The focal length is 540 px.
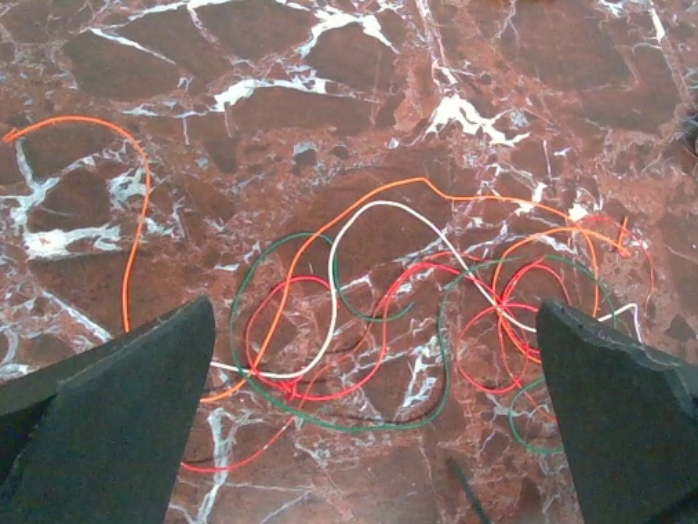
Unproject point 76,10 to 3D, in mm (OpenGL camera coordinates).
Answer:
(-183, 170, -363)

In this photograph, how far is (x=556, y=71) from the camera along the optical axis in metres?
0.473

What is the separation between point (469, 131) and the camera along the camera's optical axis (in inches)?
16.84

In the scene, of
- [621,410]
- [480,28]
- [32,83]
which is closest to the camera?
[621,410]

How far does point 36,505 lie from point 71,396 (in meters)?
0.015

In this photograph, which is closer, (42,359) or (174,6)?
(42,359)

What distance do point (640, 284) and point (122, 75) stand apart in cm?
42.4

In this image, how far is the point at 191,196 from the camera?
351 mm

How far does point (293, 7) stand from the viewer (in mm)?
413

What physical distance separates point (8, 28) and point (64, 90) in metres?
0.054

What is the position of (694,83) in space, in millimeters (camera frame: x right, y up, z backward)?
(354, 183, -524)

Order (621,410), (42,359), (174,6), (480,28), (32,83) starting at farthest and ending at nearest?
(480,28)
(174,6)
(32,83)
(42,359)
(621,410)

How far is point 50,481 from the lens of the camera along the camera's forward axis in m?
0.079

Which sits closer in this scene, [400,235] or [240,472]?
[240,472]

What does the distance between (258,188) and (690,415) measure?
318 millimetres

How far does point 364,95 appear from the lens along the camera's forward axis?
1.341 ft

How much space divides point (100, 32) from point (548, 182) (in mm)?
352

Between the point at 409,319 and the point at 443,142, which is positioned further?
the point at 443,142

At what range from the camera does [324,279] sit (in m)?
0.361

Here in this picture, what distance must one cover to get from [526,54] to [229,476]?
0.413 metres

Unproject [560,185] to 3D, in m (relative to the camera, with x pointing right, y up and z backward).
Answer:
(0.177, 0.064, -0.438)

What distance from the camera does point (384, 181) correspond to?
1.290ft

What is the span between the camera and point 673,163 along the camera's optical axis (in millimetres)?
483
